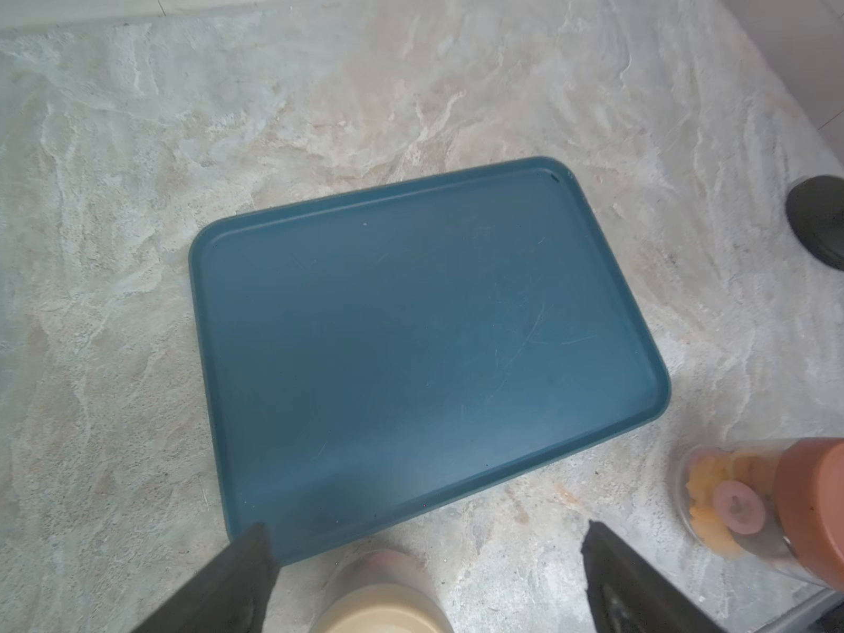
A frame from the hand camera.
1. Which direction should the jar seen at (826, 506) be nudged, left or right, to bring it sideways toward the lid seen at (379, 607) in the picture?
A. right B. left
B
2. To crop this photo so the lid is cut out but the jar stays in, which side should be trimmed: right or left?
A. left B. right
A
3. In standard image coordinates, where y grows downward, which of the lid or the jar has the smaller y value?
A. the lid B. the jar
B
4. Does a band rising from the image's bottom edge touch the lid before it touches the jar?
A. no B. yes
B
